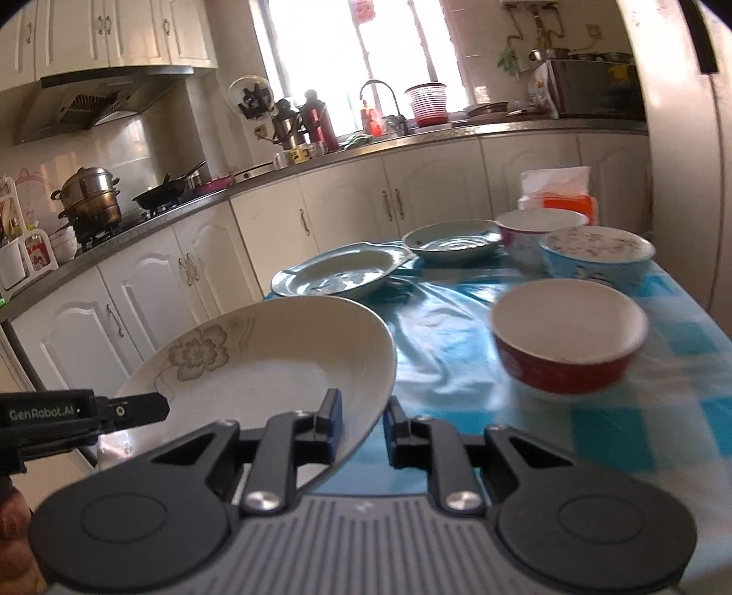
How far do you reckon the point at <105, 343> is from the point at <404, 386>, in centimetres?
around 108.9 cm

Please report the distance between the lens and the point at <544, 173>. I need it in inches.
around 16.9 in

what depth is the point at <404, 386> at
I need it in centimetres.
around 24.5 cm

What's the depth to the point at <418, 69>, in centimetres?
around 136.2 cm

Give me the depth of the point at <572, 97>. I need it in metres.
around 0.894 m

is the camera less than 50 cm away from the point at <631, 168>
no

